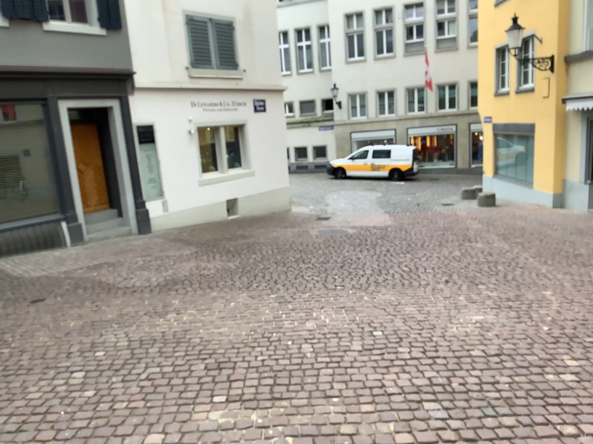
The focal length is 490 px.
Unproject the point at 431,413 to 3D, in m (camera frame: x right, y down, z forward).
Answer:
(0.81, 1.12, 2.86)

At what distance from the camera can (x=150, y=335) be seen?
14.5 ft

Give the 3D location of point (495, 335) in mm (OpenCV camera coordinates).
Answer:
(1708, 947, 4094)

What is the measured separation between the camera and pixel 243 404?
303 cm

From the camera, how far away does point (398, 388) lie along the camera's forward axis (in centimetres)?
318

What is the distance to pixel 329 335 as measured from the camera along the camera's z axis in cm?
422

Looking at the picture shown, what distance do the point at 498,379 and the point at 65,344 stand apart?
11.5 ft

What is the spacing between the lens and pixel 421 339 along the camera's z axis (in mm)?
4043

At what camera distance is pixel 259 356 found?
3.81 meters

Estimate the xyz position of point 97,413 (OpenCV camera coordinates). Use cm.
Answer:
(-118, 117, 298)

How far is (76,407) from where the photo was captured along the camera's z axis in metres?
3.07

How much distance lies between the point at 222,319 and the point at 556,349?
2932mm

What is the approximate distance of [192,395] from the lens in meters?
3.18

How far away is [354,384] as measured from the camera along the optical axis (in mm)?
3266
